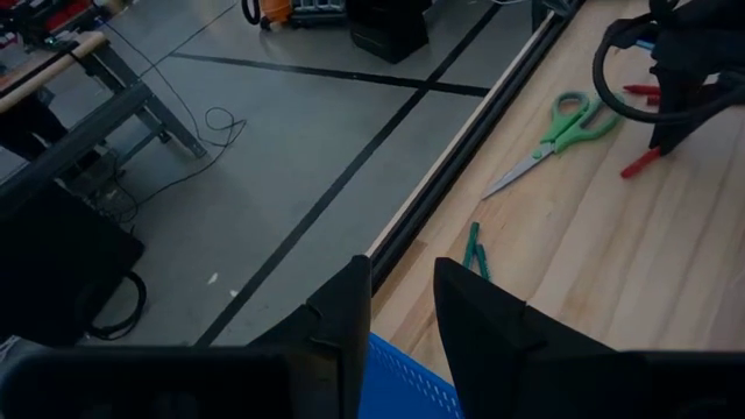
Up-down offset from the TCP line to the bright-blue plastic bin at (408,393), per the wrist camera? -> 18.9 cm down
How far ahead along the tool axis is the bright-blue plastic bin from the TCP? -> Approx. 14.2 cm
